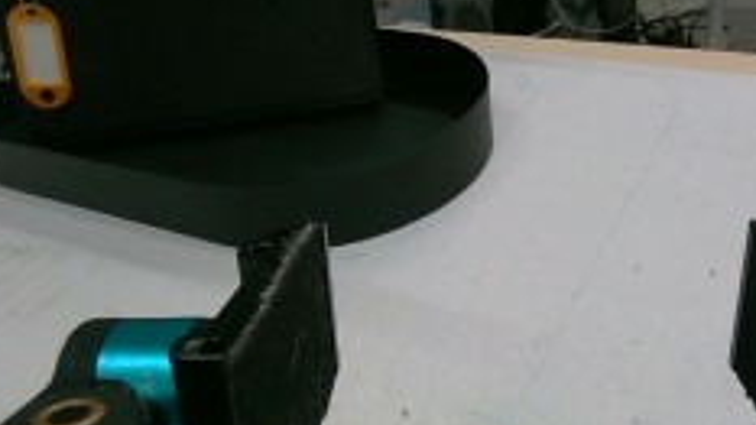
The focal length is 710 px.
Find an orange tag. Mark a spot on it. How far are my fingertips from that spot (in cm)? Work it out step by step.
Where the fingertips would meet: pixel (534, 365), depth: about 11.2 cm
Orange tag: pixel (34, 27), depth: about 33.2 cm
Ahead = object depth - fingertip depth = 33.2 - 11.2 = 22.0 cm
Right of the fingertips: about -22.0 cm
Down from the fingertips: about -14.4 cm
Straight-line distance = sqrt(ahead^2 + right^2 + down^2) = sqrt(22.0^2 + (-22.0)^2 + (-14.4)^2) = 34.3 cm
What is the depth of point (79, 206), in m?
0.32
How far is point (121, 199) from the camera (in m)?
0.30
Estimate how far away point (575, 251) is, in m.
0.25
